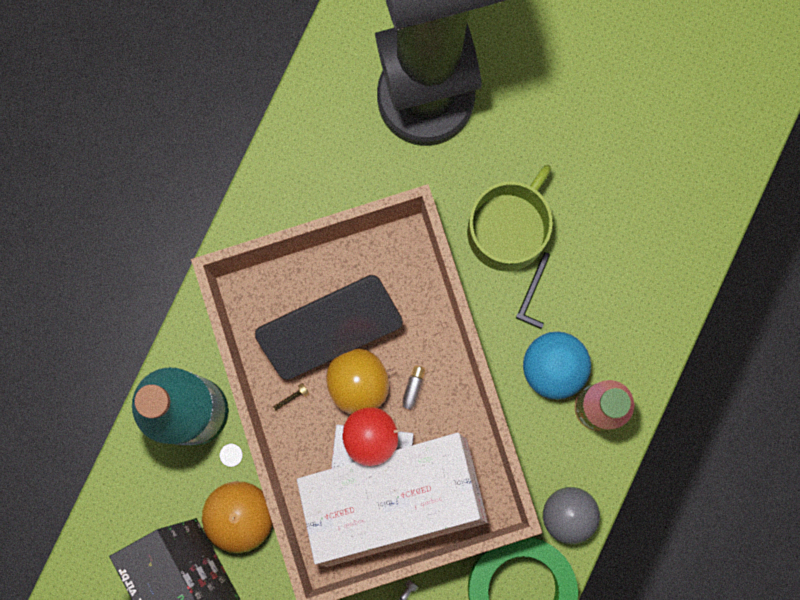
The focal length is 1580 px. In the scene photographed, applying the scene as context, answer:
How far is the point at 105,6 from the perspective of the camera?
2495 millimetres

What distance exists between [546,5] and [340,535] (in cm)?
64.1

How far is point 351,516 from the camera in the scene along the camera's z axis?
65.33 inches

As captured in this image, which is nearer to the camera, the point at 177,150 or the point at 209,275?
the point at 209,275

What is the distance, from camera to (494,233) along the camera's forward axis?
5.803ft

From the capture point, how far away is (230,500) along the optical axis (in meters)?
1.677

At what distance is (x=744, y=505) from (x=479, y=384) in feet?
2.821

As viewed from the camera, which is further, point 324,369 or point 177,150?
point 177,150

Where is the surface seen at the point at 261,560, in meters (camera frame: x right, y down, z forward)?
(-0.152, 0.286, 1.738)

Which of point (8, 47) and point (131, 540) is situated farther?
point (8, 47)

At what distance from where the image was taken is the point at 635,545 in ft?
7.901

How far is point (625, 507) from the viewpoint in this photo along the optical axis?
2414mm

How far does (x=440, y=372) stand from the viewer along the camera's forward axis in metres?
1.754

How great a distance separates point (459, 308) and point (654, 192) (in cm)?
29.1

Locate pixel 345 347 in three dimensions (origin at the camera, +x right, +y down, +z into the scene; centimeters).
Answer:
(-5.9, 5.1, 170.3)

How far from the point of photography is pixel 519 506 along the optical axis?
169.0 centimetres

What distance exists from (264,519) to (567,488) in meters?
0.327
